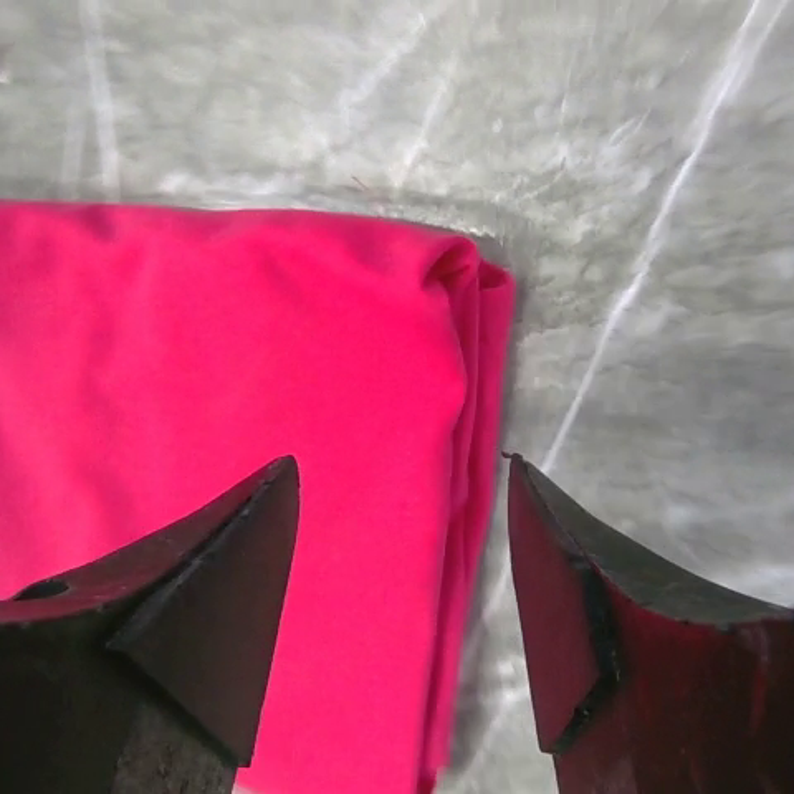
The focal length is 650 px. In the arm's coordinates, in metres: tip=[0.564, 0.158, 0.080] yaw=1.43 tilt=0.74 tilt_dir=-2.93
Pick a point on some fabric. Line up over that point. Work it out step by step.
Fabric: at (103, 363)
Where the gripper would land: (451, 431)
Offset right in the image: about -0.119 m
Offset up in the image: about 0.015 m
Image right, in the arm's axes = (cos(yaw), sin(yaw)) = (cos(1.43), sin(1.43)) = (0.140, 0.990)
Image up, in the arm's axes = (-sin(yaw), cos(yaw)) = (-0.990, 0.140)
Move = offset right * image right + offset up * image up = -0.119 * (0.140, 0.990) + 0.015 * (-0.990, 0.140) = (-0.032, -0.116) m
Target = tip + move = (0.564, 0.158) + (-0.032, -0.116) = (0.532, 0.042) m
Length of the move = sqrt((-0.032)^2 + (-0.116)^2) = 0.120 m
Lined up to begin with (within 0.02 m)? 0.120 >= 0.02, so no
